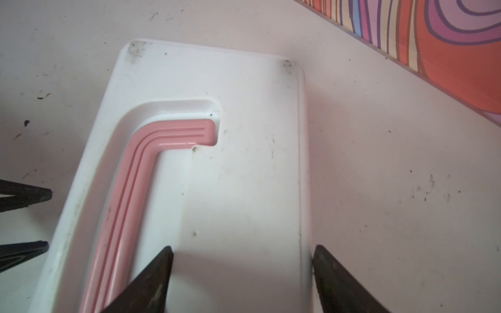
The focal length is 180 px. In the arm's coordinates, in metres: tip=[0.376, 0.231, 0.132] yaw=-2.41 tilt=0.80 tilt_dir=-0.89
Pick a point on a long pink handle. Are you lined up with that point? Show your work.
Long pink handle: pixel (164, 135)
Going straight down, the gripper lands at: (238, 255)
Error right in the picture ≈ -0.047 m
Error up in the picture ≈ 0.065 m
Picture right, in the arm's axes = (cos(yaw), sin(yaw)) = (cos(-2.41), sin(-2.41)) = (-0.744, -0.668)
Picture up, in the arm's axes = (-sin(yaw), cos(yaw)) = (0.668, -0.744)
Move = error right * picture right + error up * picture up = -0.047 * (-0.744, -0.668) + 0.065 * (0.668, -0.744) = (0.078, -0.017) m
Goal = tip + move = (0.376, 0.231) + (0.078, -0.017) = (0.454, 0.214) m
Distance to move = sqrt(0.078^2 + (-0.017)^2) = 0.080 m
Lined up (within 0.02 m)? 0.080 >= 0.02, so no
